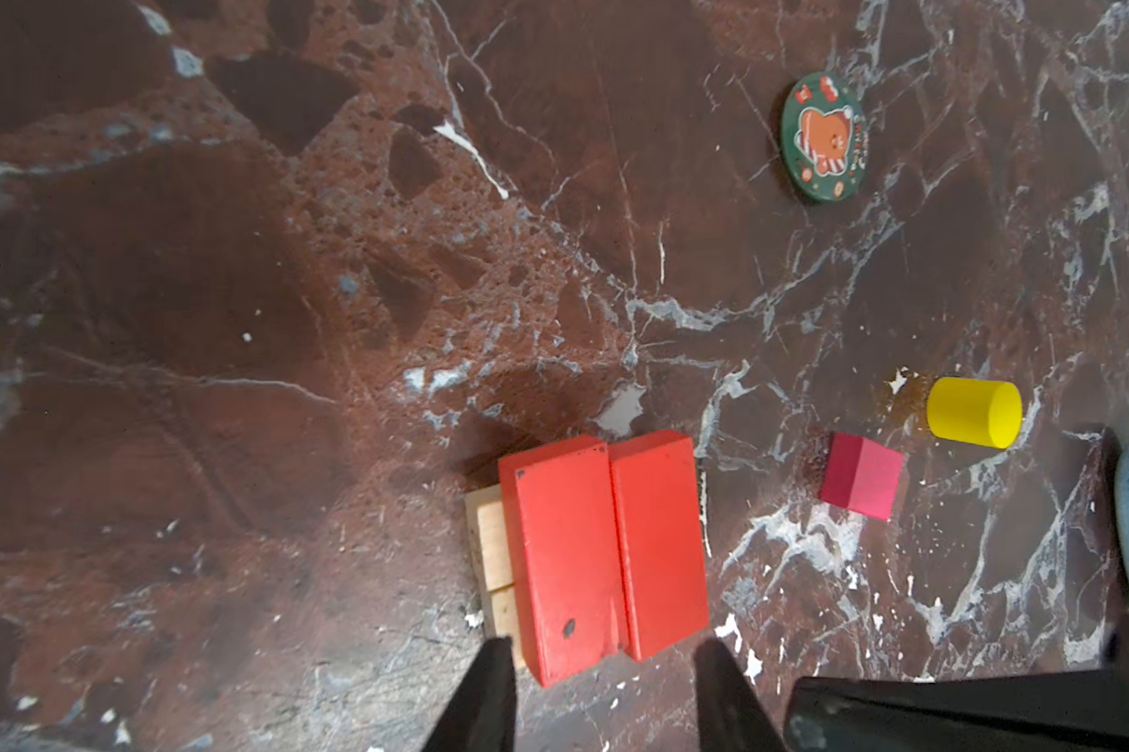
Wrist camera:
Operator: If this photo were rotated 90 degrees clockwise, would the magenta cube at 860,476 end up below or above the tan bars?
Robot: below
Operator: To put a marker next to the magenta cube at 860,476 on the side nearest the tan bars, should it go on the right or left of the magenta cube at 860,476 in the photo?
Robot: left
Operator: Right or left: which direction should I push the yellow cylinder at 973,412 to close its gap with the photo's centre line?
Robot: left
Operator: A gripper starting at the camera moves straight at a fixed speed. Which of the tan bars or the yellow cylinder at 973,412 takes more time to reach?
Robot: the yellow cylinder
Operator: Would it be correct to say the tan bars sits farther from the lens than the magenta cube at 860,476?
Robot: no
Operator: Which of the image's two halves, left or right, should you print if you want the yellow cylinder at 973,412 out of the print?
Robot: left
